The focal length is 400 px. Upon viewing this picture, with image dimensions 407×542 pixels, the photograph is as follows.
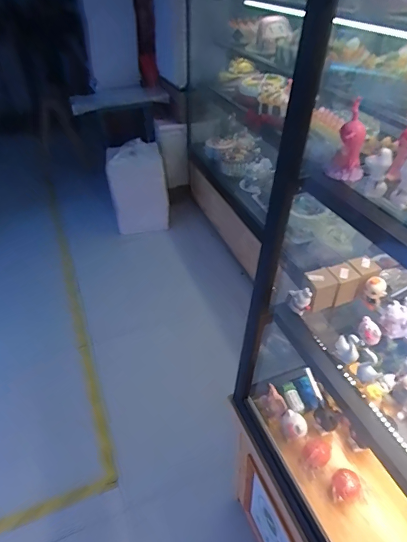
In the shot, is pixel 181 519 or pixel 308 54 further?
pixel 181 519

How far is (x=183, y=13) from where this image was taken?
94.74 inches

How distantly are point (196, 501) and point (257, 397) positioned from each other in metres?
0.699

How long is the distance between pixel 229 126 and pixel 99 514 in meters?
2.189

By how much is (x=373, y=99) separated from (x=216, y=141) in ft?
4.583

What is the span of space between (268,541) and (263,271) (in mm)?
804

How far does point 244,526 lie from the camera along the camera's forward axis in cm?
138.9

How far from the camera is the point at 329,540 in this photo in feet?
2.499

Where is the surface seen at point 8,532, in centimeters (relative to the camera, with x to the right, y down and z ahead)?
(-62.0, 83.4, 127.4)

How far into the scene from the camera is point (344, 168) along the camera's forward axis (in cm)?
62.6

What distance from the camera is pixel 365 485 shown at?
0.840 m

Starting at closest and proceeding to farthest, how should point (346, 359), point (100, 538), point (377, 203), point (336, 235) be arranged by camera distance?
1. point (377, 203)
2. point (346, 359)
3. point (100, 538)
4. point (336, 235)

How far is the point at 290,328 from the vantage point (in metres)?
0.845

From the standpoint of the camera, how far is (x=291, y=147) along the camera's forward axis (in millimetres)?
624

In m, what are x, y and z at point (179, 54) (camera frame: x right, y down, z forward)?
(-0.155, -1.393, 2.565)

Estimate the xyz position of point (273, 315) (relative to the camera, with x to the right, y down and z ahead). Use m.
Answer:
(0.146, 0.093, 0.828)

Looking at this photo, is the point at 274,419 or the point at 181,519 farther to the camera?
the point at 181,519

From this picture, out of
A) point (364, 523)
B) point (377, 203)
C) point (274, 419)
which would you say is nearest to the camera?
point (377, 203)

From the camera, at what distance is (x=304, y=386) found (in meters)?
0.981

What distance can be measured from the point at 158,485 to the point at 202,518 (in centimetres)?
19.0

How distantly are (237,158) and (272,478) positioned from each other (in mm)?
1803

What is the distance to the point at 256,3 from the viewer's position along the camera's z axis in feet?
7.579

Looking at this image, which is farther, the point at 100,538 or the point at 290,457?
the point at 100,538
